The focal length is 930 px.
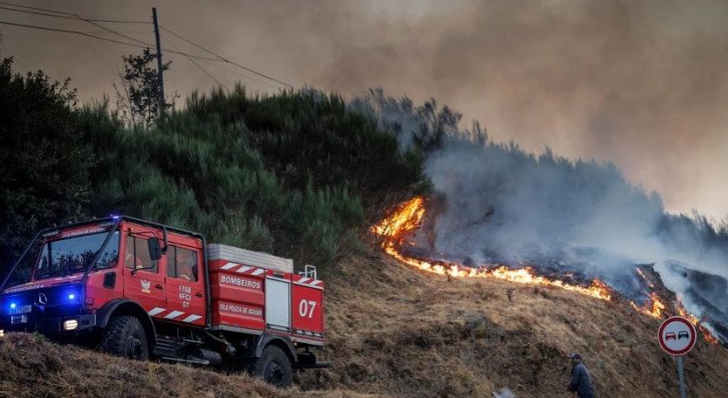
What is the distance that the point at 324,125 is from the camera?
37.2 meters

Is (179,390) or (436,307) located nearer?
(179,390)

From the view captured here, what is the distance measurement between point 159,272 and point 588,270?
26.1 metres

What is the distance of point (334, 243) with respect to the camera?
101ft

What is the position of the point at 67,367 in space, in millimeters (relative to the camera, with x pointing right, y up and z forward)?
(-3962, -2255, 12375)

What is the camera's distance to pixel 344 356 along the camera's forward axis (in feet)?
79.4

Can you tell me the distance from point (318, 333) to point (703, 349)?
780 inches

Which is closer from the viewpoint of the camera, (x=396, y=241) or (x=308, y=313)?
(x=308, y=313)

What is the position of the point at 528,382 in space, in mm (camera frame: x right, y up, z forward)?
(4348, -4866, 24561)

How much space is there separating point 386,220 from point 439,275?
3.25 m

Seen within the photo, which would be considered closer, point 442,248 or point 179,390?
point 179,390

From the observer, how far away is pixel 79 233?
15966mm

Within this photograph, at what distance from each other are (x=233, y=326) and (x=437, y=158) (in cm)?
3246

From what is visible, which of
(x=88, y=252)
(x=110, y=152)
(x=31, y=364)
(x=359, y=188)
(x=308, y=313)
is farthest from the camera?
(x=359, y=188)

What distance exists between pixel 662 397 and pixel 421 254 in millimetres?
13156

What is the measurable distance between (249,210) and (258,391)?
16.2 metres

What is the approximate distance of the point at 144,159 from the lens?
29240mm

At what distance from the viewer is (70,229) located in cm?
1620

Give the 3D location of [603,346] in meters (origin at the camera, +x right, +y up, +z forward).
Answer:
(7.59, -4.68, 29.42)

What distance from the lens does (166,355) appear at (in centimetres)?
1574

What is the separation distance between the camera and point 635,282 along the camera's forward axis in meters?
38.1

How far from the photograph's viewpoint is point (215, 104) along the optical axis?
3895cm

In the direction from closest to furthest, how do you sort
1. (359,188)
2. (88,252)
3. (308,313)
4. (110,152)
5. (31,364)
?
(31,364) < (88,252) < (308,313) < (110,152) < (359,188)
